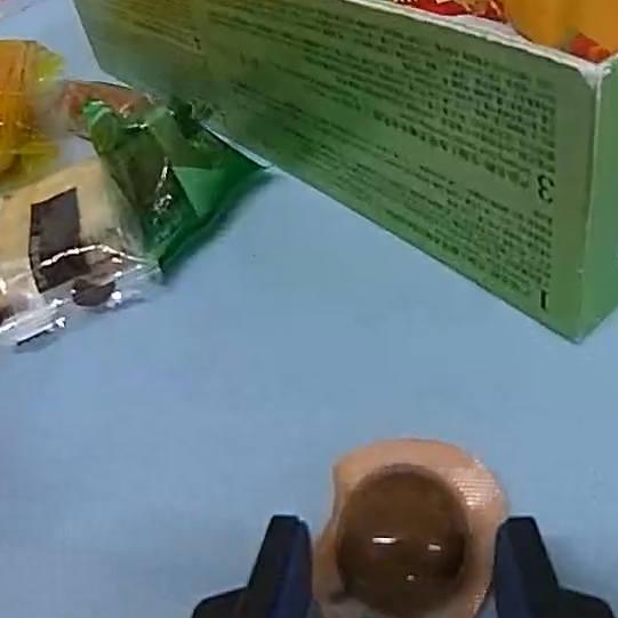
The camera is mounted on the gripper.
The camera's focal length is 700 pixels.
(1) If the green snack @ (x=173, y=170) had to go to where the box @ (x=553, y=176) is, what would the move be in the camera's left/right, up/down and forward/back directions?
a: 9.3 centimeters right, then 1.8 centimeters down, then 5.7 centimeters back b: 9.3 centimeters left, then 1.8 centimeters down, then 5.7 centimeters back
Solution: a
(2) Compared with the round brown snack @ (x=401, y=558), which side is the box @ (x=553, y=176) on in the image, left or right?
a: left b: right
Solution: b
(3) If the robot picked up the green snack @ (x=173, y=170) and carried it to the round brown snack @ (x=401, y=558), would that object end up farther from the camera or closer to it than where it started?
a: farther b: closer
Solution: b
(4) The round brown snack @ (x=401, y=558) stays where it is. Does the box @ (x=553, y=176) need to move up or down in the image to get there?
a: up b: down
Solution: b
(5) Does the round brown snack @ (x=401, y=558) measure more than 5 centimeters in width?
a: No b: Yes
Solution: a
